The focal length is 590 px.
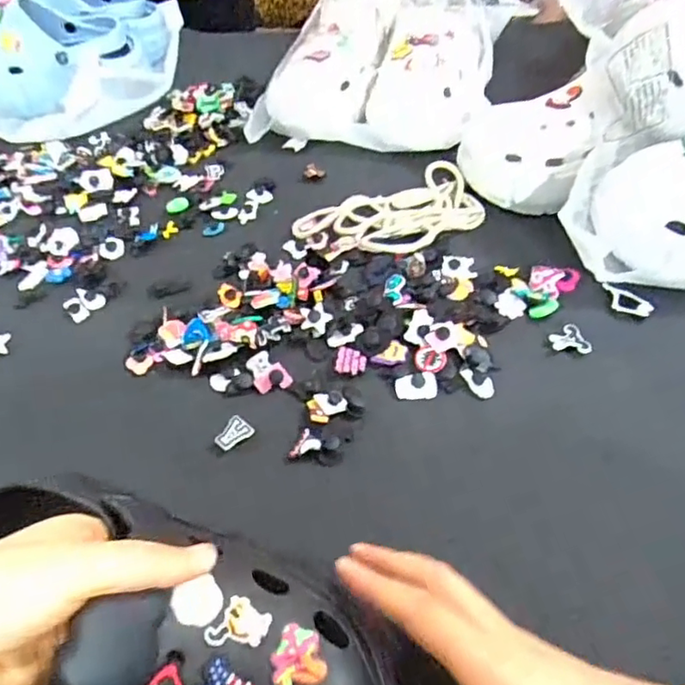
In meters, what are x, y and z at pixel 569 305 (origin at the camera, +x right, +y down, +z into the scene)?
(0.194, -0.032, 0.504)

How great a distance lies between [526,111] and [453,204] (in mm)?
108

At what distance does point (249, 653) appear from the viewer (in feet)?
0.870

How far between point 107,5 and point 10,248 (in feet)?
1.516

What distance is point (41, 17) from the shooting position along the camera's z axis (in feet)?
2.515

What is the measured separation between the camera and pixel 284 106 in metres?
0.695

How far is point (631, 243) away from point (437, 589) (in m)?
0.351

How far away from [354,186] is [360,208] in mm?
50

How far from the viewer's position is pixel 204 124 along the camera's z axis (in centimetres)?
72.0

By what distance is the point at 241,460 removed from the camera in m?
0.424

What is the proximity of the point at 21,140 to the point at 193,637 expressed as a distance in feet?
2.212

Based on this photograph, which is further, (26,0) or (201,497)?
(26,0)

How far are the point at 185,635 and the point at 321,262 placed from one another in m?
0.357

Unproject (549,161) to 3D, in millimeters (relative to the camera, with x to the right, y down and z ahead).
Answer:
(194, -169, 550)

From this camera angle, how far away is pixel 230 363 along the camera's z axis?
0.484 meters

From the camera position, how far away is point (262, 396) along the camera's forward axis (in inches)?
18.23

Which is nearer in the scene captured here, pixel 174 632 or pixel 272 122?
pixel 174 632

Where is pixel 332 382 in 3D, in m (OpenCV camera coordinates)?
(-0.008, 0.032, 0.467)

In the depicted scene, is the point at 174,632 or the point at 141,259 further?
the point at 141,259

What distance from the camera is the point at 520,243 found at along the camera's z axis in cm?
56.2

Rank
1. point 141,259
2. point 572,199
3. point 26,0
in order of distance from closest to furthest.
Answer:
point 572,199 → point 141,259 → point 26,0

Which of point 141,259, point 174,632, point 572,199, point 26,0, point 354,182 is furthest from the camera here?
point 26,0

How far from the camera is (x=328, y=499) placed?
1.372 ft
